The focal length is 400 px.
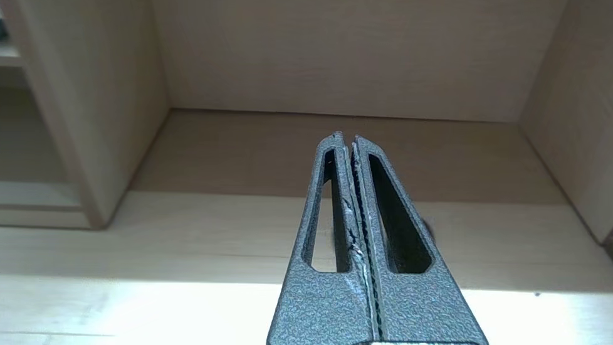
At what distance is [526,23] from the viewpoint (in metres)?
1.112

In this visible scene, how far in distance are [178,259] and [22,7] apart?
0.544 meters

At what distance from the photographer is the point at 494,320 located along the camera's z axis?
79.6 cm

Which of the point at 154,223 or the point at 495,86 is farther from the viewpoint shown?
the point at 495,86

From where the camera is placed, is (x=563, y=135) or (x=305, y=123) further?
(x=305, y=123)

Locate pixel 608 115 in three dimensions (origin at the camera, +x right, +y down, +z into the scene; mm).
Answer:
(706, -132, 910)

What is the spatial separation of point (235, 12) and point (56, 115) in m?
0.576

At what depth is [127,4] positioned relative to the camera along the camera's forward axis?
982mm

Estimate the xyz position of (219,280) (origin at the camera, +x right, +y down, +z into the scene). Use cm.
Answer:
(-18.1, 22.4, 85.8)

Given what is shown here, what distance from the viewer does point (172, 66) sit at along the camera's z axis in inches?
48.92

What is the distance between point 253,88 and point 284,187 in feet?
1.261

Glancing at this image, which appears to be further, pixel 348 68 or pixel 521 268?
pixel 348 68

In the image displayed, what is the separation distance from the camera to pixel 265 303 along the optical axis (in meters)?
0.820

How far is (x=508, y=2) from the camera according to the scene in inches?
42.45

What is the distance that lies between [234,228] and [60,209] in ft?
1.256

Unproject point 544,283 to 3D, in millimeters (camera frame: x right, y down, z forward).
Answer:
(516, 241, 859)

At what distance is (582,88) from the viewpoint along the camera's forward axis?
3.294 ft

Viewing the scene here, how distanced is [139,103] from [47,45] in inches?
15.40

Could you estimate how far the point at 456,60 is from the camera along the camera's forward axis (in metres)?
1.188

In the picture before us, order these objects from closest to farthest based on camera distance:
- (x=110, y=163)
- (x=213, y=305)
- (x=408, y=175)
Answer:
1. (x=213, y=305)
2. (x=110, y=163)
3. (x=408, y=175)

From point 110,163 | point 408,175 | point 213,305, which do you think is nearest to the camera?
point 213,305

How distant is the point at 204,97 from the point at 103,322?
0.746 metres

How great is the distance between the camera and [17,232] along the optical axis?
0.941 metres
